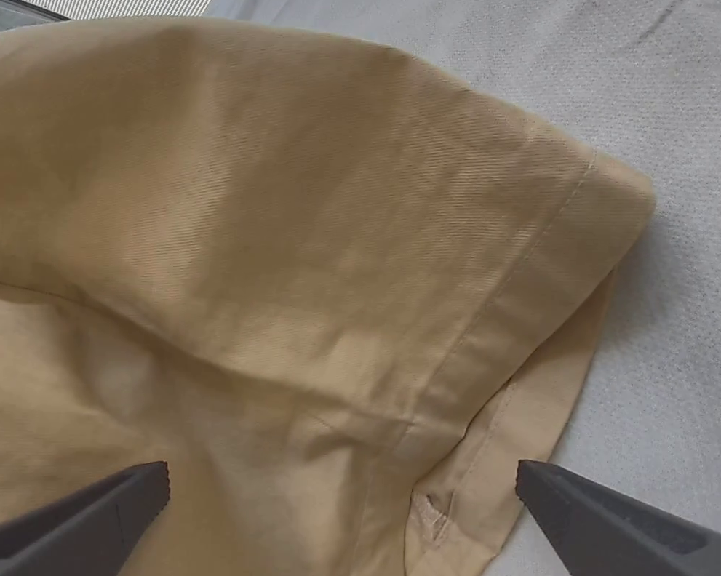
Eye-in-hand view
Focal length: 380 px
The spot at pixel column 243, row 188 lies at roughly 9 centimeters from the camera.
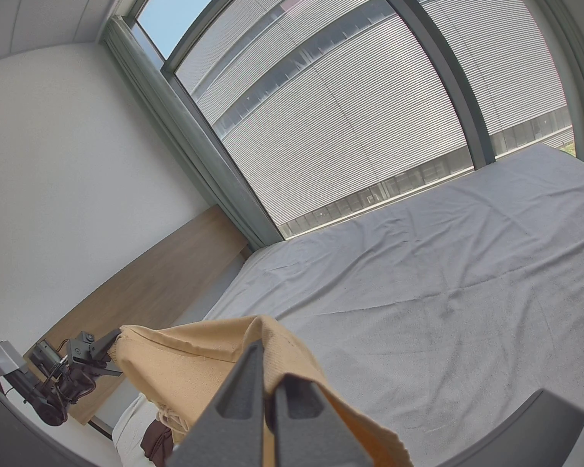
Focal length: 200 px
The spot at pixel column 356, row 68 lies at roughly 86 centimeters from the camera.
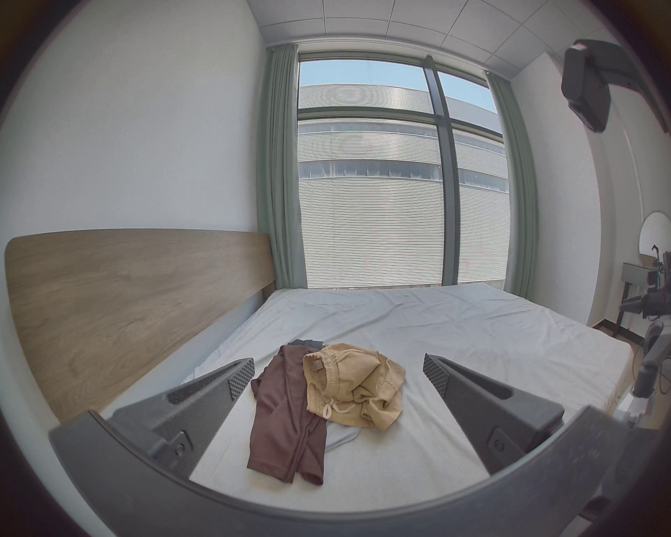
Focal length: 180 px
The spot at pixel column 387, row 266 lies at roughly 160 centimeters from the camera.
